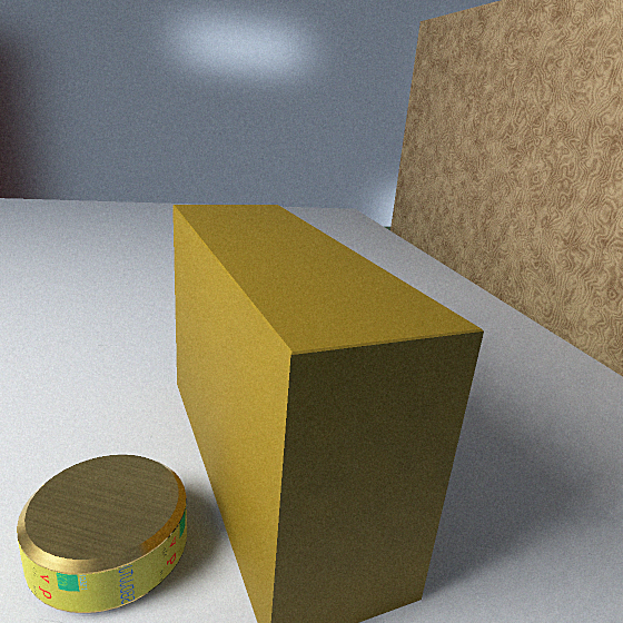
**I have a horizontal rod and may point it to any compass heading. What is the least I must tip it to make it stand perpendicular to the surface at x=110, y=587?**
0 deg

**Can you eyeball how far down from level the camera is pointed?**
22 deg

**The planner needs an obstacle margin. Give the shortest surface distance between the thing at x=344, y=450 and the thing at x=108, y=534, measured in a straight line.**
0.9 in

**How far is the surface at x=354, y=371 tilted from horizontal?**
90 deg

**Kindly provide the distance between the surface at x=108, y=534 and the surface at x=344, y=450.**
5.4 in

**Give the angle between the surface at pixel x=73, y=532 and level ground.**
0 deg

